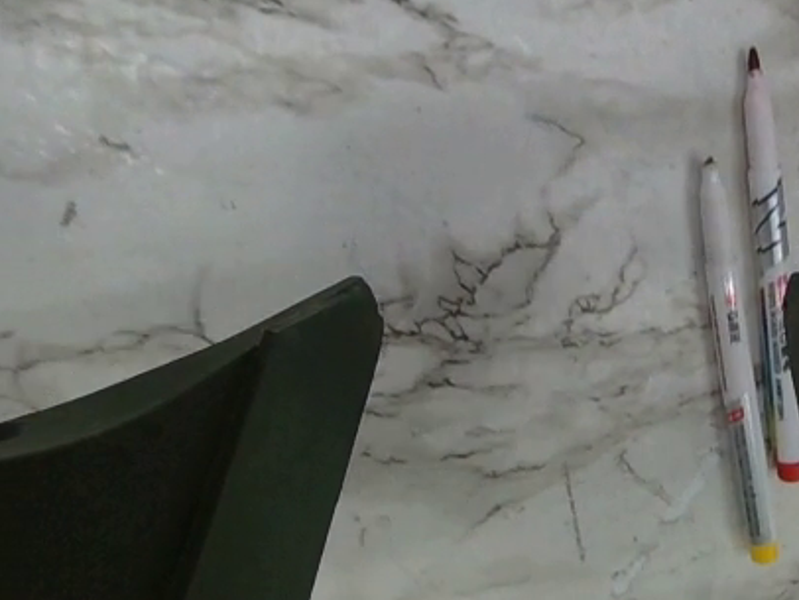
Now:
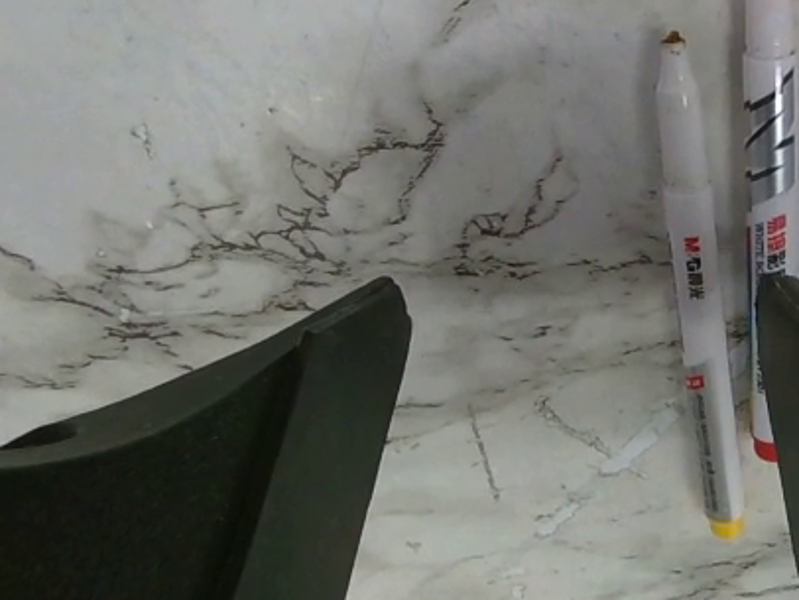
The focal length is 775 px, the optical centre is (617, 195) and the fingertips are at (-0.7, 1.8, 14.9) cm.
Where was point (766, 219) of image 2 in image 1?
[775, 278]
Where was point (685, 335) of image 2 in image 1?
[728, 376]
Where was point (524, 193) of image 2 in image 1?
[612, 278]
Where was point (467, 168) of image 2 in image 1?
[574, 260]
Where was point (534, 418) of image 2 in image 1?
[614, 471]
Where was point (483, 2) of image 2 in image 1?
[589, 145]
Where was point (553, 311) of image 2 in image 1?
[630, 372]
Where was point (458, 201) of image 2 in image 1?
[567, 286]
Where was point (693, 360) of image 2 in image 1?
[735, 396]
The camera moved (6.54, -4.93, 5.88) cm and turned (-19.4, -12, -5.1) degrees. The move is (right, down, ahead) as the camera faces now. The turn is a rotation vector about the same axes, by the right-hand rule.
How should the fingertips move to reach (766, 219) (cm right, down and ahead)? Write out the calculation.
Same point in image 1: (775, 278)
Lens distortion: small
Corrected for the turn = (775, 278) rotated by (19.4, 12, 5.1) degrees = (964, 31)
Parallax in x = 964 − 766 = 198 px
Pixels from centre = 964 − 617 = 347 px
Depth = (focal length × move right − pixels from centre × move ahead) ÷ parallax = (775 × 6.54 − 347 × 5.88) ÷ 198 = (5068.5 − 2040.36) ÷ 198 = 3028.14 ÷ 198 = 15.3 cm
Right of the camera = (x − centre x) × depth ÷ focal length = (766 − 617) × 15.3 ÷ 775 = 2.9 cm
Down from the camera = (y − centre y) × depth ÷ focal length = (219 − 195) × 15.3 ÷ 775 = 0.5 cm
From the fingertips = (right, down, depth) − fingertips = (2.9, 0.5, 15.3) − (-0.7, 1.8, 14.9) = (3.6, -1.3, 0.4) cm
Between the fingers? maybe
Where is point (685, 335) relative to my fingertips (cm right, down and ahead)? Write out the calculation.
Same point in image 1: (728, 376)
Lens distortion: small
Corrected for the turn = (728, 376) rotated by (19.4, 12, 5.1) degrees = (892, 129)
Parallax in x = 892 − 685 = 207 px
Pixels from centre = 892 − 617 = 275 px
Depth = (focal length × move right − pixels from centre × move ahead) ÷ parallax = (775 × 6.54 − 275 × 5.88) ÷ 207 = (5068.5 − 1617) ÷ 207 = 3451.5 ÷ 207 = 16.7 cm
Right of the camera = (x − centre x) × depth ÷ focal length = (685 − 617) × 16.7 ÷ 775 = 1.5 cm
Down from the camera = (y − centre y) × depth ÷ focal length = (335 − 195) × 16.7 ÷ 775 = 3.0 cm
From the fingertips = (right, down, depth) − fingertips = (1.5, 3.0, 16.7) − (-0.7, 1.8, 14.9) = (2.2, 1.2, 1.8) cm
Between the fingers? no
